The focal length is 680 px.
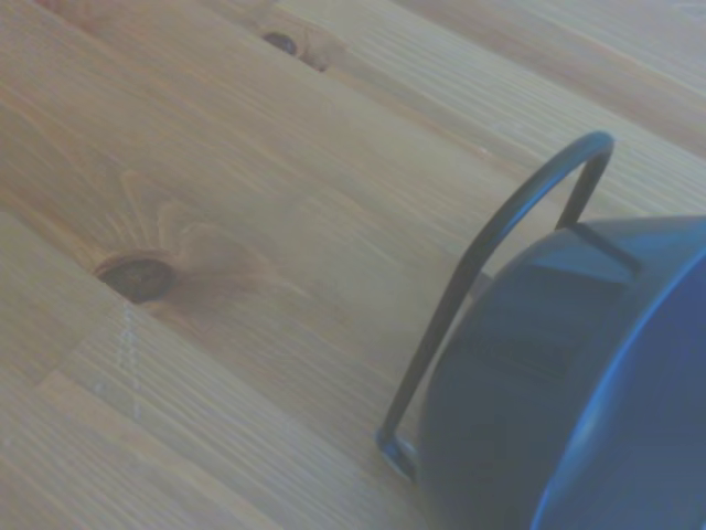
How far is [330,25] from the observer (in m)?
0.335

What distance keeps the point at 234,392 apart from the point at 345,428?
1.69 inches

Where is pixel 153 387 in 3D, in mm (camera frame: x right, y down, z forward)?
(-72, 43, 249)

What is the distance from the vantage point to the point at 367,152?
0.981 feet

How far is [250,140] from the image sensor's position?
30.1 centimetres

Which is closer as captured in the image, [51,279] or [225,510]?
[225,510]

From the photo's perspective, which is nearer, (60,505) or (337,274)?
(60,505)

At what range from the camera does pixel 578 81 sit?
12.60 inches

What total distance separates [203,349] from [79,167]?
10.2 centimetres

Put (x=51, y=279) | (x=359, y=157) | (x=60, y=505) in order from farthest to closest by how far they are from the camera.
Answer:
1. (x=359, y=157)
2. (x=51, y=279)
3. (x=60, y=505)

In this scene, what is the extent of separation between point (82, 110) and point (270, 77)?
8.6 cm

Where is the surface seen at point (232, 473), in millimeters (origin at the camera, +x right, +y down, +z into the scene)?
(-41, 71, 236)

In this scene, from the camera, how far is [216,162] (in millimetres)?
295

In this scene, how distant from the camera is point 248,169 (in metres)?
0.294

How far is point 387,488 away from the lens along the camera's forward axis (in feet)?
0.770

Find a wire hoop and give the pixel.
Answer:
(487,242)

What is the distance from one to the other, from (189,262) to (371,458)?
0.346 feet

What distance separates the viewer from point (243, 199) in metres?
0.287
